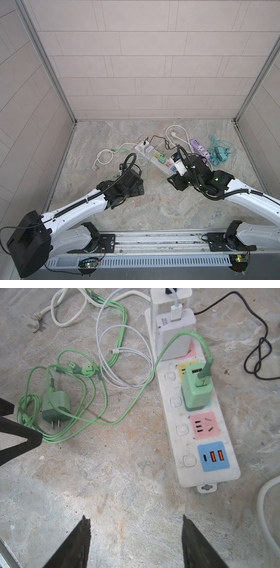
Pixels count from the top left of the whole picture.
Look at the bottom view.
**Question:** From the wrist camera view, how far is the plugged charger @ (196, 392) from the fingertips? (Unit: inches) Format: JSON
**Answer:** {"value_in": 6.2}

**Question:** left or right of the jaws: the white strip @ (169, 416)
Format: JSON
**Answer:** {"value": "right"}

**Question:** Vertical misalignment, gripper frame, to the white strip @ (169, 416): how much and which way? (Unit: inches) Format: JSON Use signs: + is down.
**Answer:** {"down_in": -0.4}

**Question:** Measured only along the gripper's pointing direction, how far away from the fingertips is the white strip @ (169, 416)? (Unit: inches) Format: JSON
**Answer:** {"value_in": 6.3}

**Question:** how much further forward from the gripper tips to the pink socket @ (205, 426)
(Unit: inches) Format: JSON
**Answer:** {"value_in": 5.6}

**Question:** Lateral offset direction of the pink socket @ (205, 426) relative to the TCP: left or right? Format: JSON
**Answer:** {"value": "right"}

